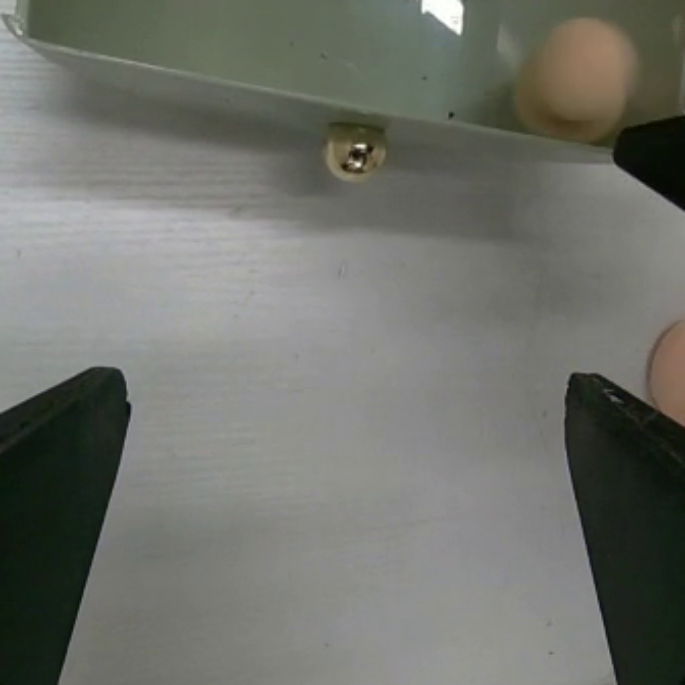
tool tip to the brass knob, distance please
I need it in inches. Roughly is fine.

5 inches

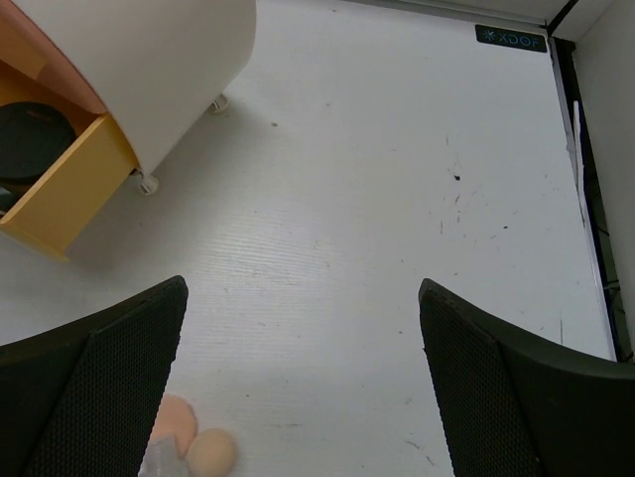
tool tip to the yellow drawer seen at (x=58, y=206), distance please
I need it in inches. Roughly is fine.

8 inches

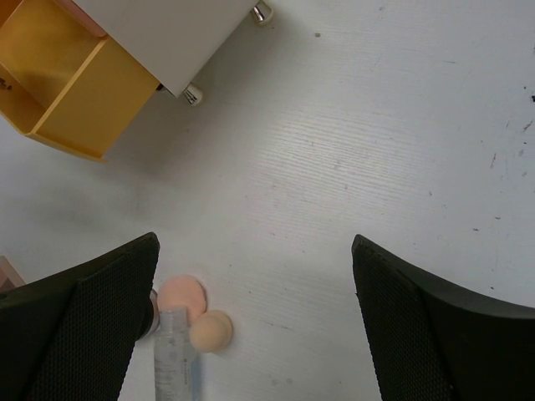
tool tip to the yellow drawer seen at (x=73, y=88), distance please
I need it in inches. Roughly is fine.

7 inches

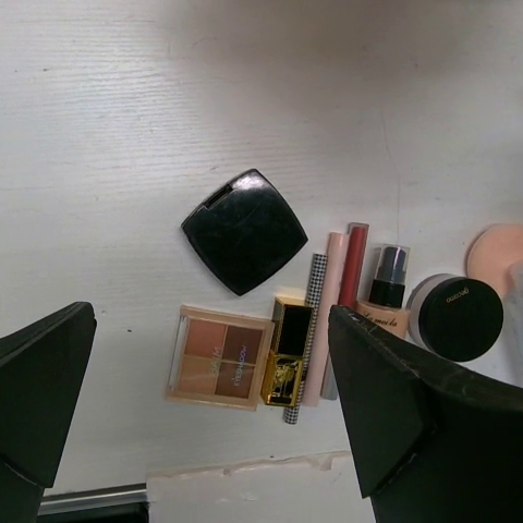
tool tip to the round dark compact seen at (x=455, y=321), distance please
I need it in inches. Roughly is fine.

9 inches

